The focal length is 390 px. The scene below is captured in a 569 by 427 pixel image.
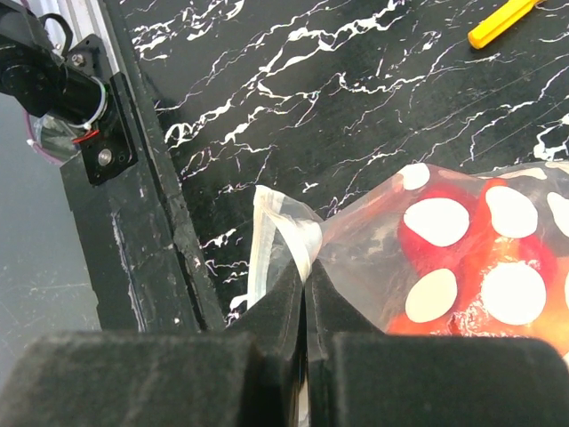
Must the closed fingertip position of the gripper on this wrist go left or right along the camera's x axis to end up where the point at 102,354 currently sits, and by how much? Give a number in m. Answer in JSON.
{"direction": "left", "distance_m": 0.024}

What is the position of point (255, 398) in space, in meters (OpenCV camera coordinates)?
(-0.003, 0.021, 0.043)

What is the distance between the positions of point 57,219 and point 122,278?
135mm

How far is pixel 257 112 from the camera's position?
0.398 meters

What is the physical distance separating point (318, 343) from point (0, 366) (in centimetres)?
57.9

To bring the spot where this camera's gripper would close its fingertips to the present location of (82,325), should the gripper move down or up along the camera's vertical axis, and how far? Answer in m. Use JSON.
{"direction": "down", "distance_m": 0.107}

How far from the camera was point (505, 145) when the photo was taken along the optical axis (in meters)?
0.297

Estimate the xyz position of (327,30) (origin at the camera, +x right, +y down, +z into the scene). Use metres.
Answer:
(0.043, -0.180, 0.379)

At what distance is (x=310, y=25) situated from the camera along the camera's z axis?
1.272ft

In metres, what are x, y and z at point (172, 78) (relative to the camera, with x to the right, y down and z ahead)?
(-0.127, -0.155, 0.452)

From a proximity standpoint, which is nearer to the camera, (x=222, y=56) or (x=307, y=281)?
(x=307, y=281)

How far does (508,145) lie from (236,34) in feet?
0.981

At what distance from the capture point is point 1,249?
0.530 metres

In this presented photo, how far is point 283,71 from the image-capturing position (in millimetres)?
393

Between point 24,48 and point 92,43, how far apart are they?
160 millimetres

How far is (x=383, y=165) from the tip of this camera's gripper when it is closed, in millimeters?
213

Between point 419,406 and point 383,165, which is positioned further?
point 383,165

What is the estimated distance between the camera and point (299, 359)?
3.00 inches

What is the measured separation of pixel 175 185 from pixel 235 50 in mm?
160

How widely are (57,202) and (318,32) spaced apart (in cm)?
37.8

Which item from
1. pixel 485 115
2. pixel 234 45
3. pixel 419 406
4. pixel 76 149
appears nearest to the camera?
pixel 419 406

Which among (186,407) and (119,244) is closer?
(186,407)

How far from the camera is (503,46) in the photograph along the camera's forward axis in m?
0.309

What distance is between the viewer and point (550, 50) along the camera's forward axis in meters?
0.294

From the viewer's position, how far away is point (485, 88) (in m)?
0.310

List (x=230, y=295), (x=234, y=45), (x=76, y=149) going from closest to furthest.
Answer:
(x=230, y=295)
(x=234, y=45)
(x=76, y=149)

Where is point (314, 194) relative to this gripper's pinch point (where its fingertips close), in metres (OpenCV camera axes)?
(0.020, -0.038, 0.210)
